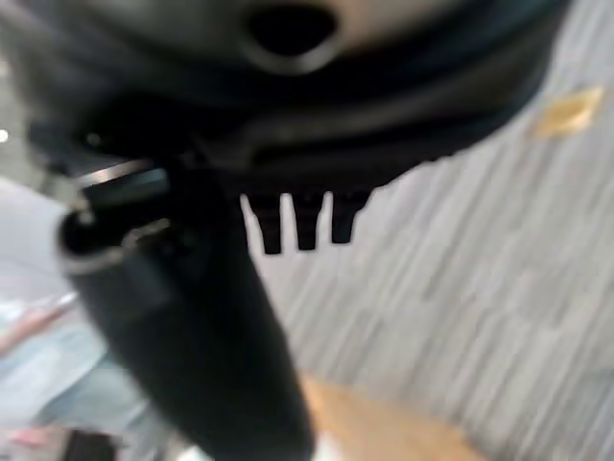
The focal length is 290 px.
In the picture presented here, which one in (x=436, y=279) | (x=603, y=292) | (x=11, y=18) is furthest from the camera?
(x=436, y=279)

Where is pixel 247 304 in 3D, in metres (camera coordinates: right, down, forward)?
(-0.015, 0.016, 0.072)

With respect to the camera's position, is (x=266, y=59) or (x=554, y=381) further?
(x=554, y=381)

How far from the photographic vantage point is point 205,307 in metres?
0.066

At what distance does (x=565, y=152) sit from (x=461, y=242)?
29.1cm

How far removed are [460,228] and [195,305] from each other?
0.863 m

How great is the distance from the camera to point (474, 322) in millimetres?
674

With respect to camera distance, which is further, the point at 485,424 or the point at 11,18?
the point at 485,424

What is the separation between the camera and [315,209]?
10.8 centimetres

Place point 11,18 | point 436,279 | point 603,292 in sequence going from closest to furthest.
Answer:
point 11,18
point 603,292
point 436,279

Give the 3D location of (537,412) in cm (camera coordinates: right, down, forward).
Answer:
(41.5, 30.8, 51.5)

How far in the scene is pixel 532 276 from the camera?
1.984 feet

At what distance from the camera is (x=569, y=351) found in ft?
1.664

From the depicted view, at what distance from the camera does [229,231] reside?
66 mm

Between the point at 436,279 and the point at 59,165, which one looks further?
the point at 436,279

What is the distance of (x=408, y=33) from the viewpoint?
47mm

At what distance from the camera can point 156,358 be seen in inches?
2.64

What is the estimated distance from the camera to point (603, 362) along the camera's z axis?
0.463 meters

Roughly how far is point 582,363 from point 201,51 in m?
0.697

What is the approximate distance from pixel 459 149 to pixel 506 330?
0.698 metres

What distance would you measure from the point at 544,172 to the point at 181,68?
845 millimetres

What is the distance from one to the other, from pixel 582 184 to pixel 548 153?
12.2 centimetres

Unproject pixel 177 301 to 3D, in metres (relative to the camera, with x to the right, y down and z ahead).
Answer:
(-0.028, 0.013, 0.062)
